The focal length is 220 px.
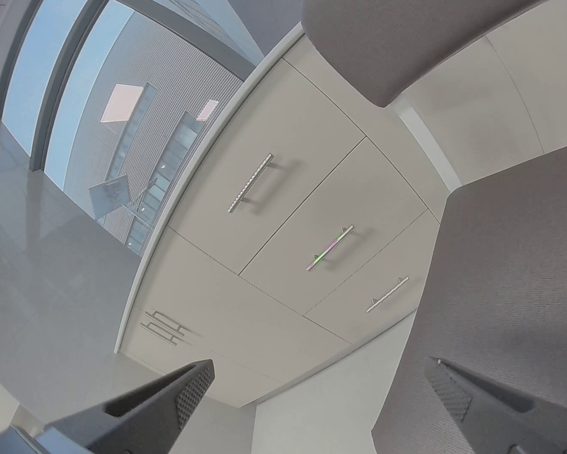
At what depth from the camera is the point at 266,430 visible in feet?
2.681

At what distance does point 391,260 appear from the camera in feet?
1.687

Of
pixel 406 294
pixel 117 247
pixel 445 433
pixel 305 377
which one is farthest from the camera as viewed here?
pixel 117 247

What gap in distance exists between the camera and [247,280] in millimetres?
576

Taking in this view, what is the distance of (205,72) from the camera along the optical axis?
2.781 feet

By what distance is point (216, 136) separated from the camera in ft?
1.407

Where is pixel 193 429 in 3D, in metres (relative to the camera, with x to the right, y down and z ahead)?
(-0.444, 0.889, 0.742)

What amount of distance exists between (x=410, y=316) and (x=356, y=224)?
0.451 meters

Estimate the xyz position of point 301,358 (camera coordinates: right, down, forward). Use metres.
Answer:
(0.055, 0.464, 0.709)

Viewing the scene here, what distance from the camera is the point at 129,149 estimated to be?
1.006 metres

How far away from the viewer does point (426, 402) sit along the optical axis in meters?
0.124

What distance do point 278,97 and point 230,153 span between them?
0.144m

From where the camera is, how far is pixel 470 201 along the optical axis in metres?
0.231

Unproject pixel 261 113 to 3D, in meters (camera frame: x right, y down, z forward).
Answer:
(-0.046, -0.217, 0.408)

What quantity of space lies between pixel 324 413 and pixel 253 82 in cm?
102.1

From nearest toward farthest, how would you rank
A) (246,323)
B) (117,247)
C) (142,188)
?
(246,323) → (142,188) → (117,247)

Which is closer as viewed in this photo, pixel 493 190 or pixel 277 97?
pixel 493 190

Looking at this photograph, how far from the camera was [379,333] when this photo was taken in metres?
0.716

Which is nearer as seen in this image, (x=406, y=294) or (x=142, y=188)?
(x=406, y=294)

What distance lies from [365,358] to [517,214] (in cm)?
74.0

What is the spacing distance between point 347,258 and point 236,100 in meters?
0.417

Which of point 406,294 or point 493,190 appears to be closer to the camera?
point 493,190

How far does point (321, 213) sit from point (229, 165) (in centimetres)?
21.8
